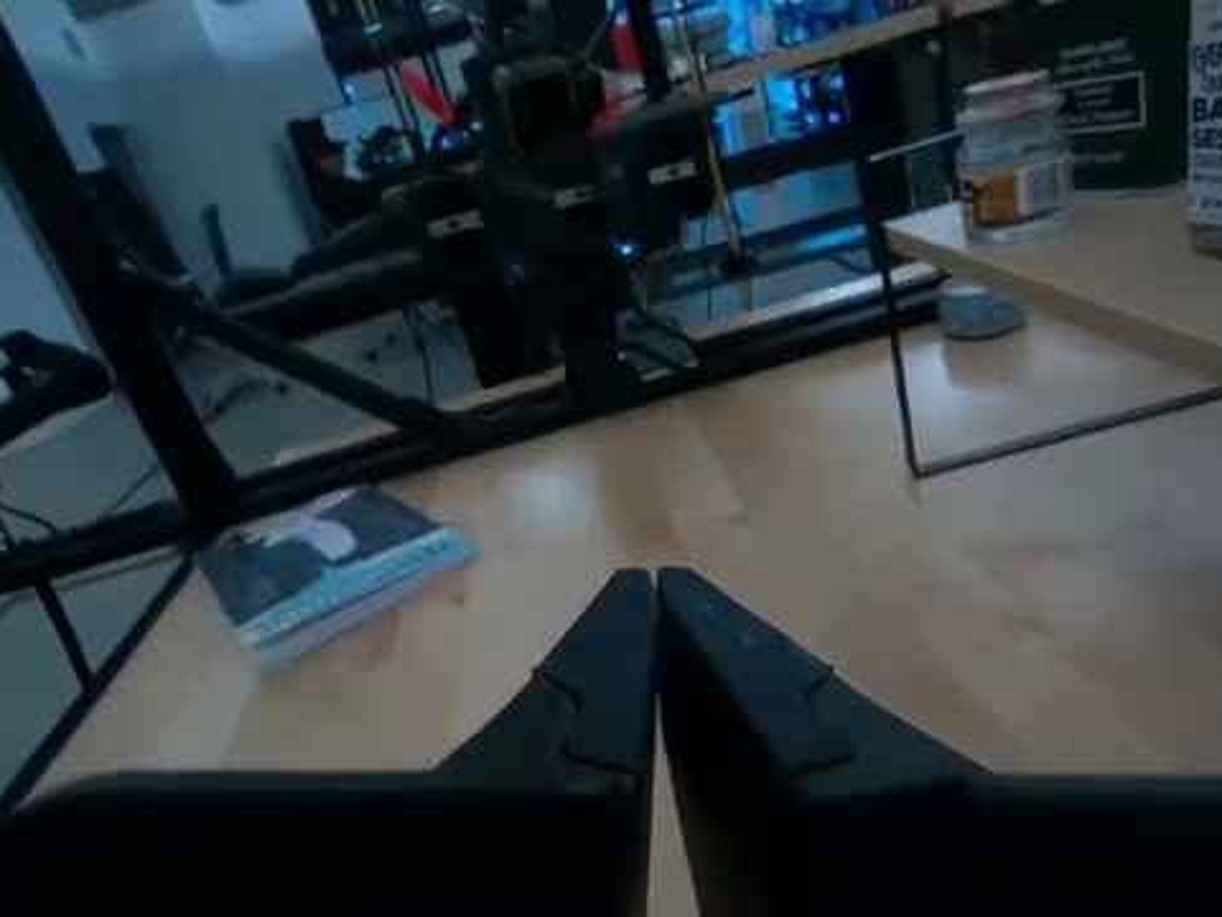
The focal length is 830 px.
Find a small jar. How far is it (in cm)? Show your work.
Location: (1014, 138)
Edge pixels: (961, 161), (1070, 153)
Size in the image = √((1070 - 961)² + (161 - 153)²) = 109 px
True size ≈ 4.1 cm
Distance = focal length · true size / size in the image = 830 · 4.1 / 109 = 31.2 cm
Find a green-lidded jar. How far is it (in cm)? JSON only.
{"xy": [1116, 49], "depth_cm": 33.1}
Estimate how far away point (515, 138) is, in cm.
52.3
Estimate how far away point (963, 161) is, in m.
0.34
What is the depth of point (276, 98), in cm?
397.5
